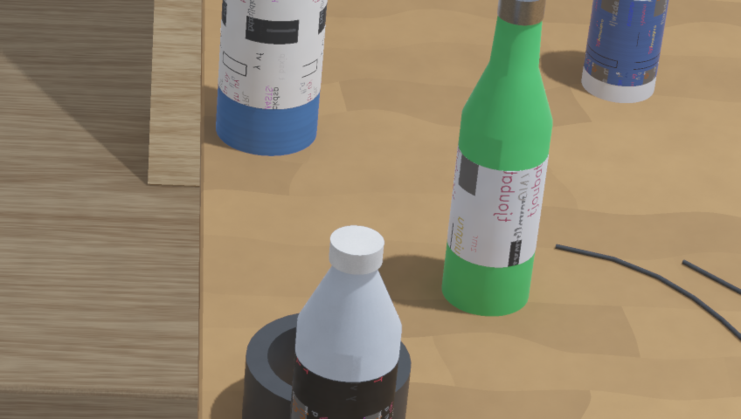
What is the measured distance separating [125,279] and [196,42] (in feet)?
1.032

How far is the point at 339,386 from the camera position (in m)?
1.359

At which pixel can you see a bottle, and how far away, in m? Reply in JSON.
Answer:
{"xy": [500, 171], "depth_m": 1.562}

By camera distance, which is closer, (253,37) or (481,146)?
(481,146)

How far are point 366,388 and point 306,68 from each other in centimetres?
44.0

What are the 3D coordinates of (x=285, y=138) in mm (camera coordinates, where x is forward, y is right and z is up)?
(1773, -63, 52)

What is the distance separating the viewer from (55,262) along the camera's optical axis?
2.950m

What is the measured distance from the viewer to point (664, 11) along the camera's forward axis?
1.861 meters

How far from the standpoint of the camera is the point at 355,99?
1.860 m

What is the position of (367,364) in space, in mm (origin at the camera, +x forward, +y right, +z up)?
(1354, -2, -87)

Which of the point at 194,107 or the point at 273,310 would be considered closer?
the point at 273,310

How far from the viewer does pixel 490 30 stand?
1.973m

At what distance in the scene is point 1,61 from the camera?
3362 millimetres

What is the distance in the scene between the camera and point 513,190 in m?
1.571

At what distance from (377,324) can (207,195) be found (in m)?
0.399

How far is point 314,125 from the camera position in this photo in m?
1.791

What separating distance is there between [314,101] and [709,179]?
30.2cm

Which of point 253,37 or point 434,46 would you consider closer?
point 253,37
